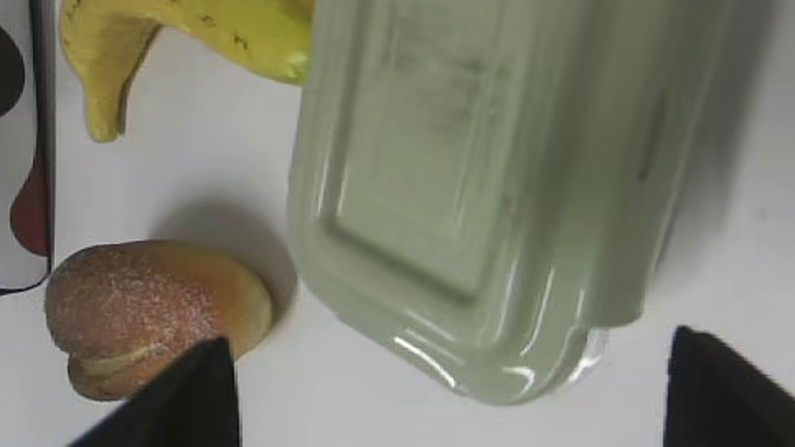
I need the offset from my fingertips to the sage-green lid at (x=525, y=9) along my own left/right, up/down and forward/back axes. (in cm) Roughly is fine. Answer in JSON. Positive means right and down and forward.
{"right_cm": 2, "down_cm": -4, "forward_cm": 7}
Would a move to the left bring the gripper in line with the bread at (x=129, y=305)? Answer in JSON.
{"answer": true}
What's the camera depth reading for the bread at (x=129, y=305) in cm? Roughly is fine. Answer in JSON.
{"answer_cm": 30}
